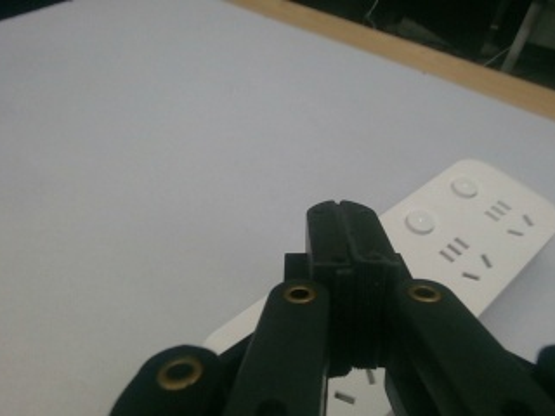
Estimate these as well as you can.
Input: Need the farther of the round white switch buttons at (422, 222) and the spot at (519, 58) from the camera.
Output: spot at (519, 58)
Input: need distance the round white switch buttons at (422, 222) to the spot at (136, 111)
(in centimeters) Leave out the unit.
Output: 24
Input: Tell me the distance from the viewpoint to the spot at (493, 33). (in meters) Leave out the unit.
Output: 1.67
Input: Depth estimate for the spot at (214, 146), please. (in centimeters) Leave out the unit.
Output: 29
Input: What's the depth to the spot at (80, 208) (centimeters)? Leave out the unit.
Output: 24
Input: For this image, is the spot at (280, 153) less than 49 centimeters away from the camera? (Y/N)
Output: Y
